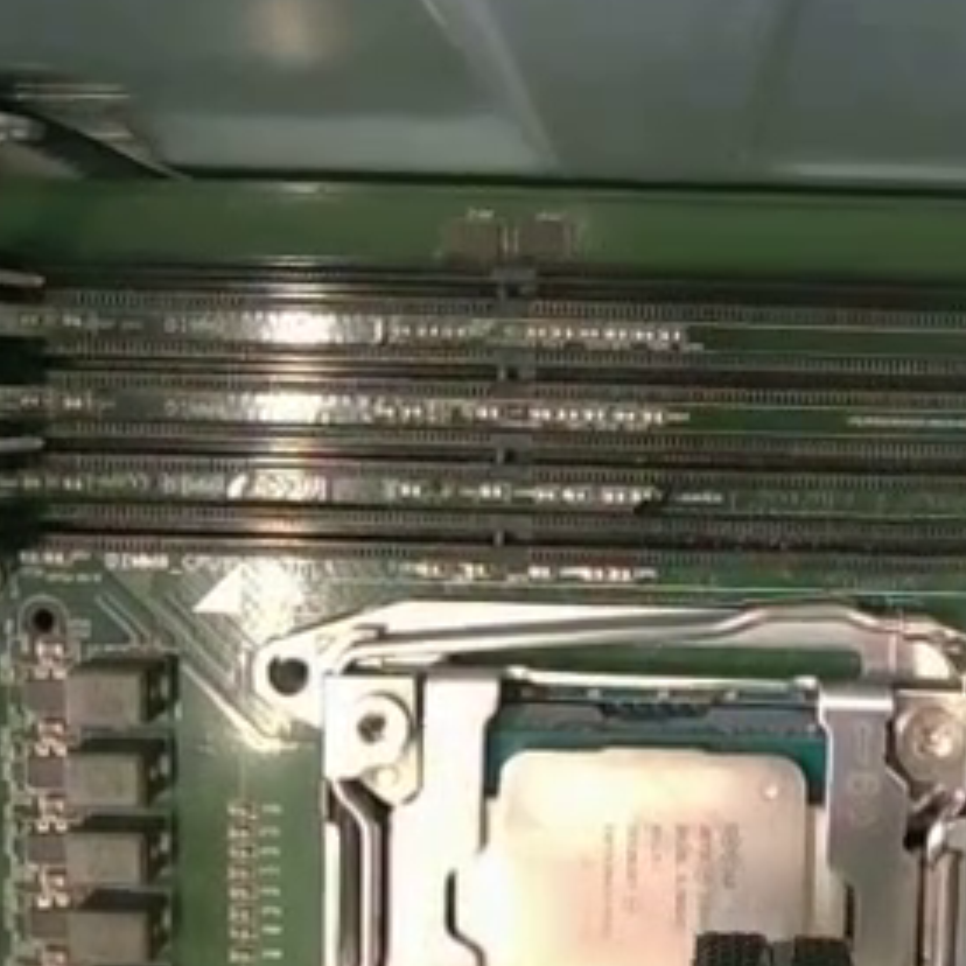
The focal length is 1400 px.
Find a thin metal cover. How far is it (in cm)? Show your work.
Location: (624, 848)
Endpoints: (460, 913), (806, 913)
Size in the image = 806 - 460 = 346 px
Real size ≈ 4.3 cm
Depth = focal length × real size / size in the image = 1400 × 4.3 / 346 = 17.4 cm
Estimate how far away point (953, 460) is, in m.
0.17
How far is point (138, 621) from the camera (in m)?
0.18
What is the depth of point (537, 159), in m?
0.16
